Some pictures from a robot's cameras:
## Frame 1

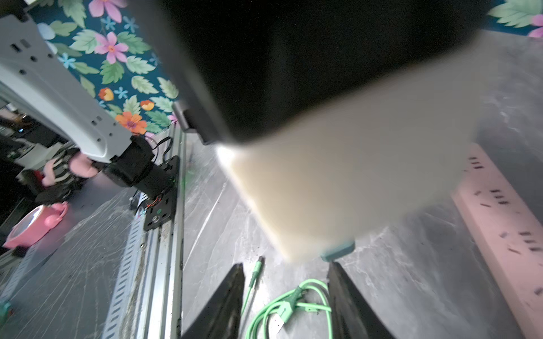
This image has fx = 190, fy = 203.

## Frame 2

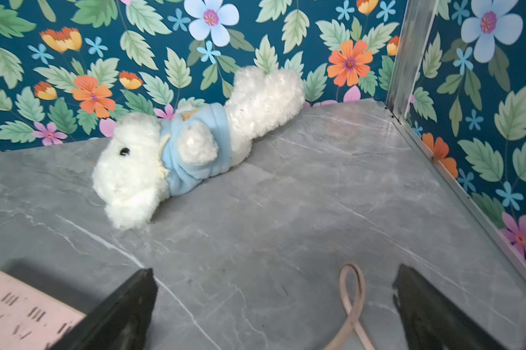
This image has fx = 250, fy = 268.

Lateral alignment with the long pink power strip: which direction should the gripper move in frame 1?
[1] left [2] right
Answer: 2
